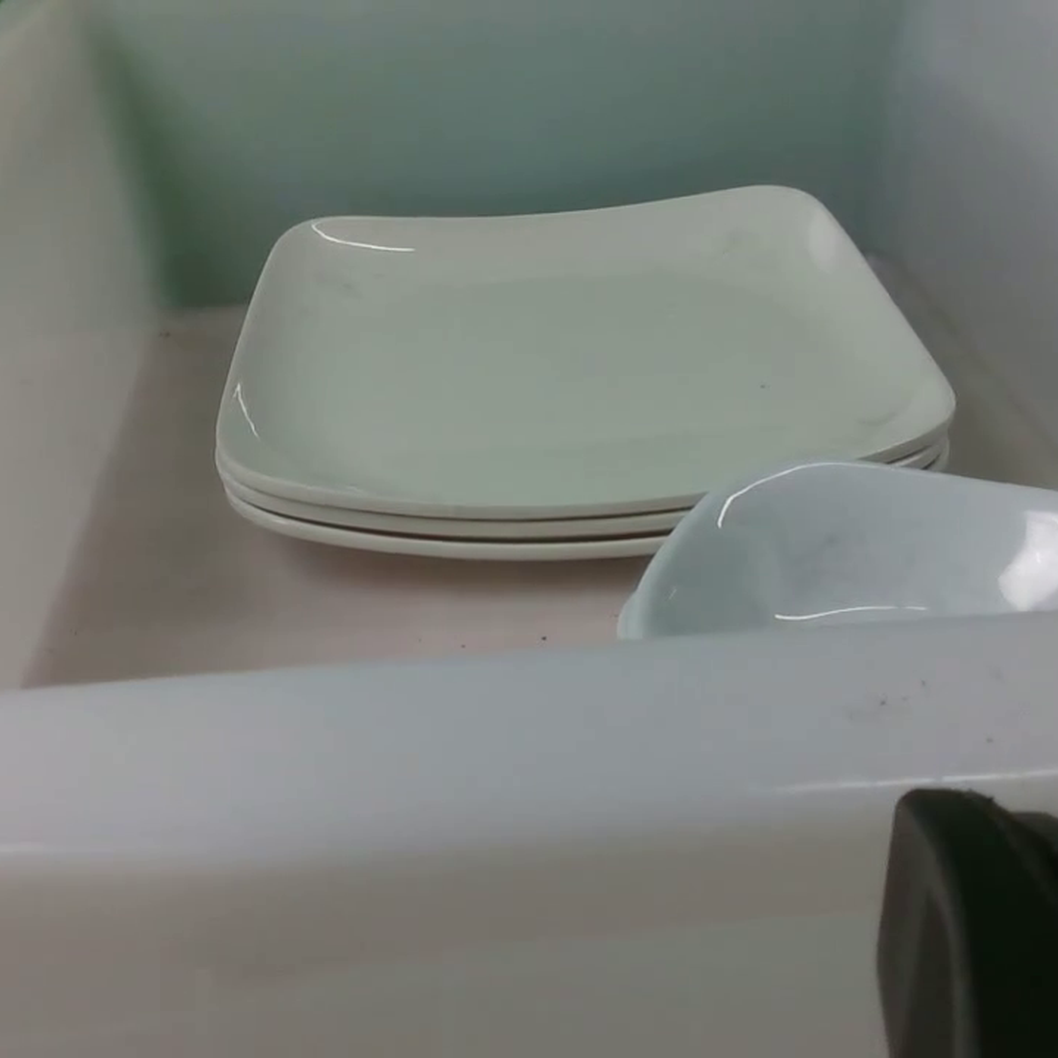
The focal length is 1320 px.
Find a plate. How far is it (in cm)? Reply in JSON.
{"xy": [506, 369], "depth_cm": 49.1}
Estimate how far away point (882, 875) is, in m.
0.142
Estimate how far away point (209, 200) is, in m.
0.578
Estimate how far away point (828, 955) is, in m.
0.151
